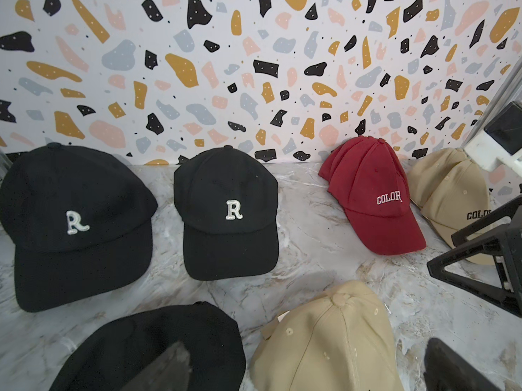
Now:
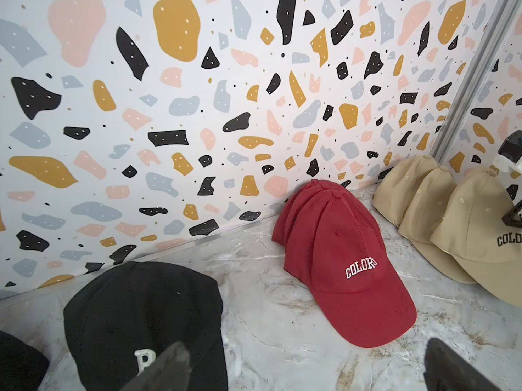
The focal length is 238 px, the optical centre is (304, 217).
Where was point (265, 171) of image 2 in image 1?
[324, 119]
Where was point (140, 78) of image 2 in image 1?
[263, 15]
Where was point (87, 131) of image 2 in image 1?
[217, 47]
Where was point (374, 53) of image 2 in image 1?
[433, 37]
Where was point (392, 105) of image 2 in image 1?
[438, 88]
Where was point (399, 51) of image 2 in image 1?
[454, 40]
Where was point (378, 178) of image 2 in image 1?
[412, 155]
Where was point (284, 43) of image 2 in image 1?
[367, 12]
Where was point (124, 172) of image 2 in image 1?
[228, 87]
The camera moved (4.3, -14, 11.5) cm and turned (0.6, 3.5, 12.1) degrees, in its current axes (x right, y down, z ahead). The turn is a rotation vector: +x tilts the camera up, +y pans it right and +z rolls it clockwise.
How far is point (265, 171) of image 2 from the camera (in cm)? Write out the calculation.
In image 1: (324, 119)
Lens distortion: small, but non-square pixels can throw off triangulation
Estimated depth: about 47.9 cm
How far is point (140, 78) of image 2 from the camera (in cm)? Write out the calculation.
In image 1: (263, 15)
Lens distortion: small, but non-square pixels can throw off triangulation
Estimated depth: about 30.3 cm
